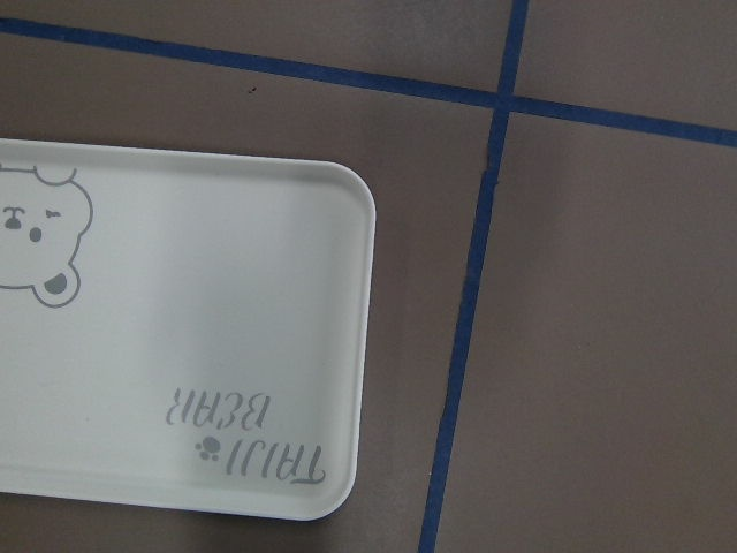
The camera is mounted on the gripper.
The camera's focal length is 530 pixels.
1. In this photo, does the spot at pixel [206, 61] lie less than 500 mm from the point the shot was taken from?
yep
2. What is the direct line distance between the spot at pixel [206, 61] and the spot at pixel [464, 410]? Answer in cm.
They're about 28.0 cm apart.
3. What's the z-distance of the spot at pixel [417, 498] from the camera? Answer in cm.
Roughly 34.3 cm from the viewpoint.
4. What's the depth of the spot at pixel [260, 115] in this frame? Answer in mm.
I'd say 344 mm.
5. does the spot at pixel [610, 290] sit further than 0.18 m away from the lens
yep
